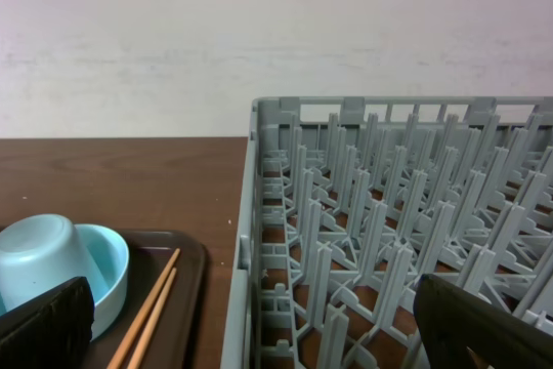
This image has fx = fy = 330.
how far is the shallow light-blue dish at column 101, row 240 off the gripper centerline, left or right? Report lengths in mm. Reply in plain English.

The sideways correction needed to align the end effector with the shallow light-blue dish at column 101, row 240 is 136 millimetres left.

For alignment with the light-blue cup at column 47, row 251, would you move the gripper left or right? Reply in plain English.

From the hand's current position, the light-blue cup at column 47, row 251 is to the left.

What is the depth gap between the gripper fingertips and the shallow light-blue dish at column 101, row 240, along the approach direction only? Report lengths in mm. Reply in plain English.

Measured along the approach axis, the fingertips are short of the shallow light-blue dish at column 101, row 240 by 188 millimetres.

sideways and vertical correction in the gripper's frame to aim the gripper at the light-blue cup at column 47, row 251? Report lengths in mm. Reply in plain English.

The sideways and vertical offset from the gripper's axis to the light-blue cup at column 47, row 251 is 144 millimetres left and 73 millimetres down.

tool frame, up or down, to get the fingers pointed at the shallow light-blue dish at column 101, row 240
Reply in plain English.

For pointing at the shallow light-blue dish at column 101, row 240, the required vertical shift in the tool frame is down.

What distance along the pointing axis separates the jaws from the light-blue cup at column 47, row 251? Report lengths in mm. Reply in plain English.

The remaining forward travel before the fingers are even with the light-blue cup at column 47, row 251 is 123 millimetres.

